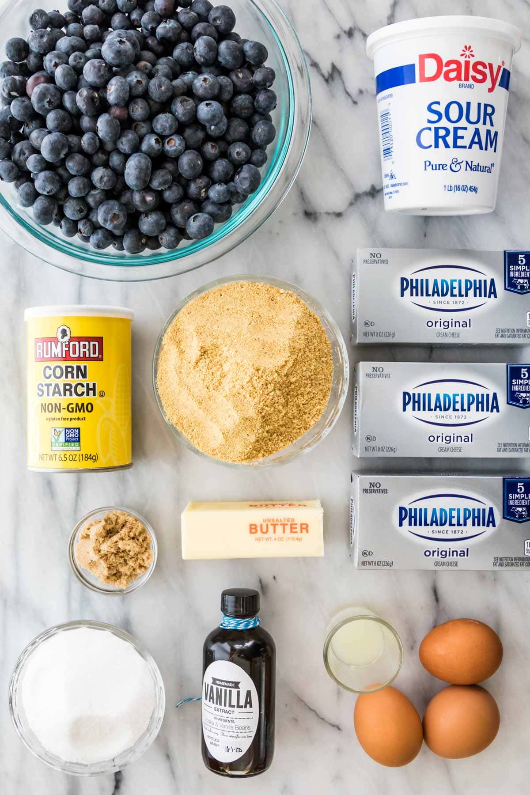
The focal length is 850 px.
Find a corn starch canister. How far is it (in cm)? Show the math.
Location: (79, 388)
Endpoints: (79, 305), (79, 471)
Span in pixels = 471 - 305 = 166 px
True span: about 11.0 cm
Distance from the camera = focal length * true span / span in pixels = 850 * 11.0 / 166 = 56.3 cm
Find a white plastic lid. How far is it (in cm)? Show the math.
Location: (442, 28)
Endpoints: (368, 36), (517, 28)
Span in pixels = sqrt((517 - 368)^2 + (36 - 28)^2) = 149 px
True span: about 9.4 cm
Distance from the camera = focal length * true span / span in pixels = 850 * 9.4 / 149 = 53.6 cm
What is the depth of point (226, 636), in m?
0.597
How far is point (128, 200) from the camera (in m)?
0.527
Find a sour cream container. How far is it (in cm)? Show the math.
Location: (442, 111)
Endpoints: (435, 214), (449, 16)
Span in pixels = sqrt((449 - 435)^2 + (214 - 16)^2) = 198 px
True span: about 12.8 cm
Distance from the camera = focal length * true span / span in pixels = 850 * 12.8 / 198 = 54.9 cm
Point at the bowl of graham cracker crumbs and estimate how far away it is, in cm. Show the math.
Location: (251, 371)
Endpoints: (154, 353), (346, 390)
Span in pixels = sqrt((346 - 154)^2 + (390 - 353)^2) = 196 px
True span: about 13.2 cm
Distance from the camera = focal length * true span / span in pixels = 850 * 13.2 / 196 = 57.2 cm
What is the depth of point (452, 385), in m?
0.599
